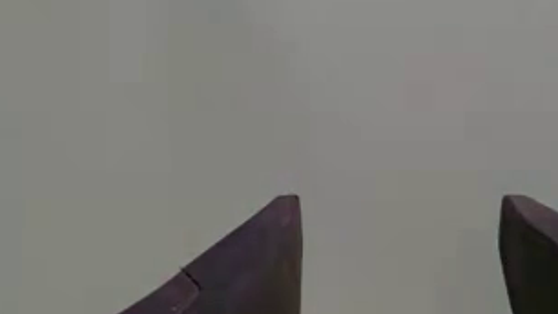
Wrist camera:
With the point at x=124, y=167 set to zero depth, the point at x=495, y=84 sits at -83 mm.
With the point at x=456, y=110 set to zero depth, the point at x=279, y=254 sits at -150 mm.
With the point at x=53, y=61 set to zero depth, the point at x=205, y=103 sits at -52 mm.
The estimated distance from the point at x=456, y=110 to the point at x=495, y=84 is 18 mm.
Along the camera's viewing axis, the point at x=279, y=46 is 277 mm out.
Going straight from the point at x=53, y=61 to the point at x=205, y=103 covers 106 mm.
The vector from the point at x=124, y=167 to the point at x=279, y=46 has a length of 100 mm.
